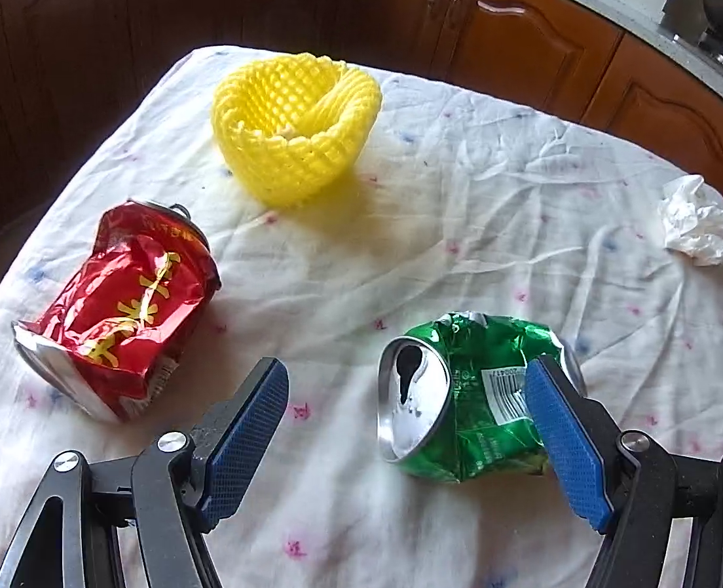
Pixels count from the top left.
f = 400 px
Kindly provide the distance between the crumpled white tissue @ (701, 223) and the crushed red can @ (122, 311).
Approximately 389 mm
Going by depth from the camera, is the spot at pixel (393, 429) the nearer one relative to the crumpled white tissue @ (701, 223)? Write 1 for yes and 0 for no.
1
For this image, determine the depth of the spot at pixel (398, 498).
Approximately 151 mm
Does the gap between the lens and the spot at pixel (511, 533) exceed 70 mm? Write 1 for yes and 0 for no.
1
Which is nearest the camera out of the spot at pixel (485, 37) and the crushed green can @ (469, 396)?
The crushed green can @ (469, 396)
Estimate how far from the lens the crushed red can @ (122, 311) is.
Approximately 149 mm
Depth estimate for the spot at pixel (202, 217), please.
Approximately 218 mm
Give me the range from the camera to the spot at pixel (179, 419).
Approximately 156 mm
